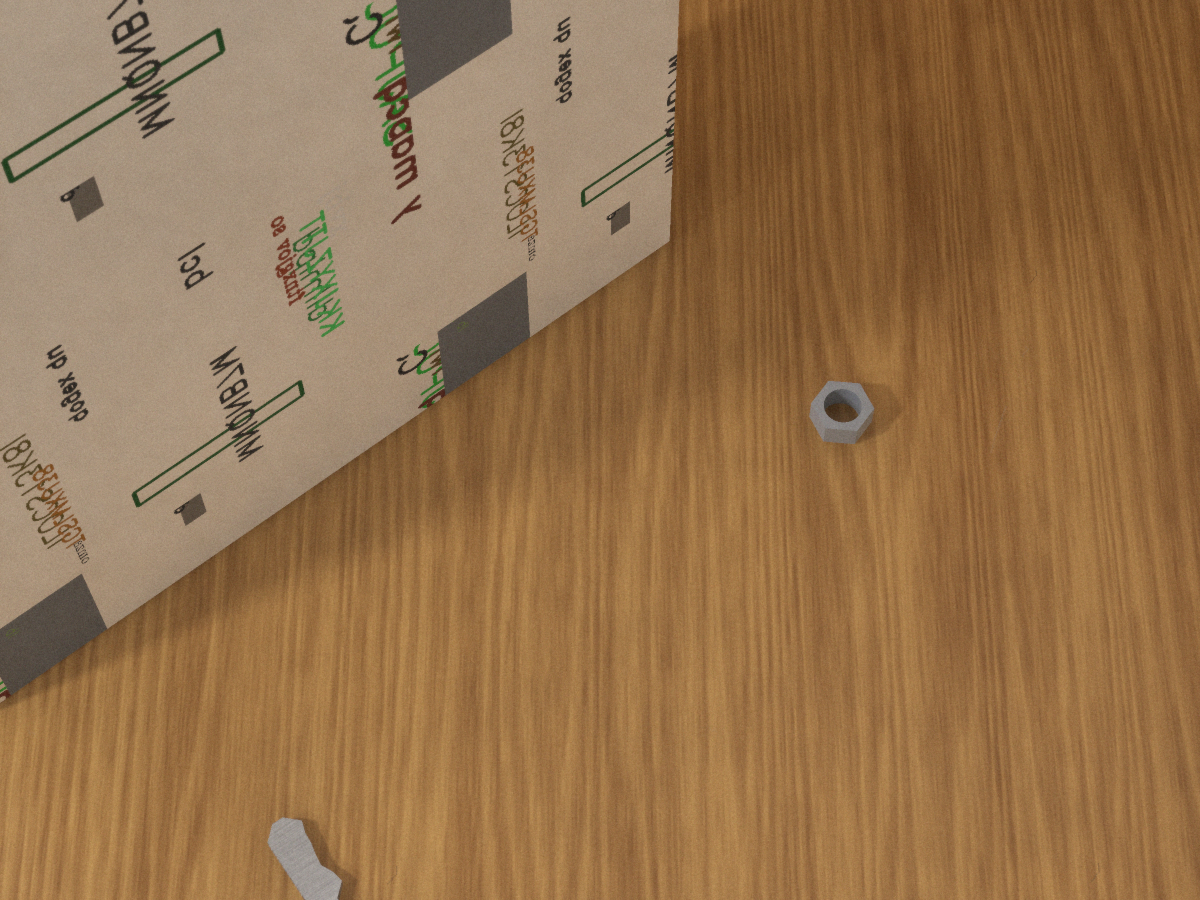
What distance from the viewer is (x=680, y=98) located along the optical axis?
0.608 meters

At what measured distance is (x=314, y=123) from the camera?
0.447 meters

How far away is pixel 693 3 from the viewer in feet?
2.041

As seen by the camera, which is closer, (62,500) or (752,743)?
(62,500)

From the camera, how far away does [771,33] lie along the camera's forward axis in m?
0.617

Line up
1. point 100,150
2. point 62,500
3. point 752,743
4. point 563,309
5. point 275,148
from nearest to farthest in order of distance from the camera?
point 100,150, point 275,148, point 62,500, point 752,743, point 563,309

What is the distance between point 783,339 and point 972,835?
130mm

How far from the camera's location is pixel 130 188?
42.3 cm

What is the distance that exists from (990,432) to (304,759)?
0.177 m

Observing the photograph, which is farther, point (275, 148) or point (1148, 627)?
point (1148, 627)

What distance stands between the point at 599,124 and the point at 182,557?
0.444ft

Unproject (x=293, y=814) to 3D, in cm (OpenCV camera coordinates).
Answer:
(-6.7, 7.9, 51.8)

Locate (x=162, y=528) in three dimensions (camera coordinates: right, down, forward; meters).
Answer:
(-0.096, 0.017, 0.521)

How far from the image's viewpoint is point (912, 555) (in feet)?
1.794

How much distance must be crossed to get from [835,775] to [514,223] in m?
0.141

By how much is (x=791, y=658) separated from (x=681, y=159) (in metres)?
0.138

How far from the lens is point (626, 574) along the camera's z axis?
0.545 metres

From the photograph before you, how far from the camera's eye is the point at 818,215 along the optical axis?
23.26 inches

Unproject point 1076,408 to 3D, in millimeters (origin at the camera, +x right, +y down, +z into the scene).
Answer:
(113, -10, 565)

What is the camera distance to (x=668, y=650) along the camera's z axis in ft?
1.759

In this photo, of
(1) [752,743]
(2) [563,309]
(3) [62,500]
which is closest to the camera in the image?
(3) [62,500]

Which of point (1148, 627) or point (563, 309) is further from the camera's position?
point (563, 309)

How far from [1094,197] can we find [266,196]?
9.19 inches
